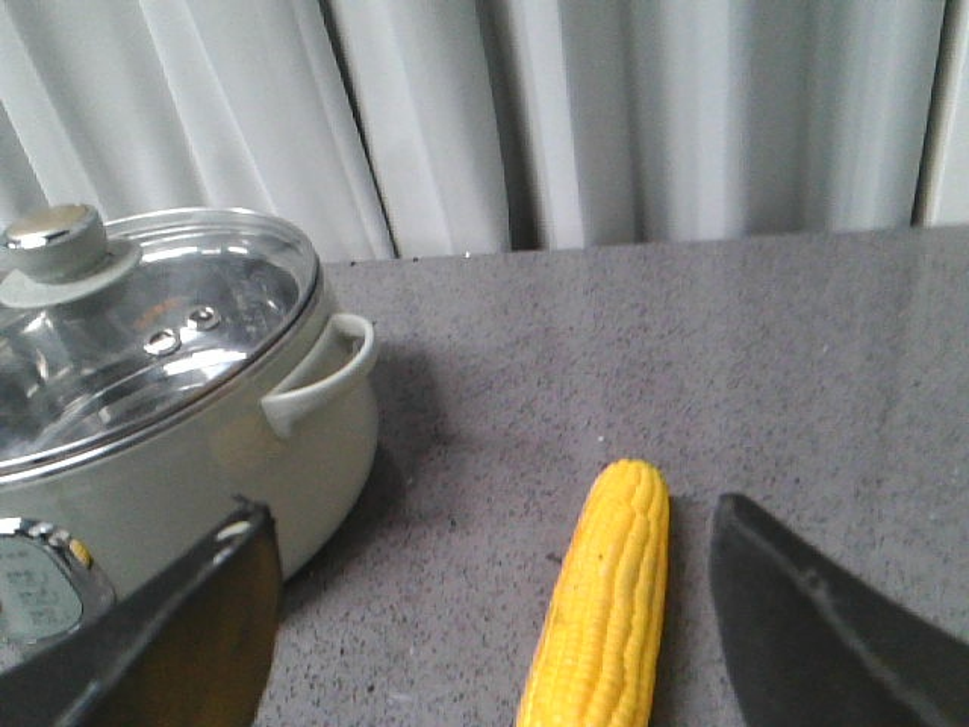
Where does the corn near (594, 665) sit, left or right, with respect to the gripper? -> Right
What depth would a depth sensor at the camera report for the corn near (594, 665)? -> 28.2 centimetres
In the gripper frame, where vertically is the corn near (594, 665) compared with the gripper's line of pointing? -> Down 14.0 centimetres
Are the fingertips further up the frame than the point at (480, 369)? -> No
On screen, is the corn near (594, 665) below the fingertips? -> Yes
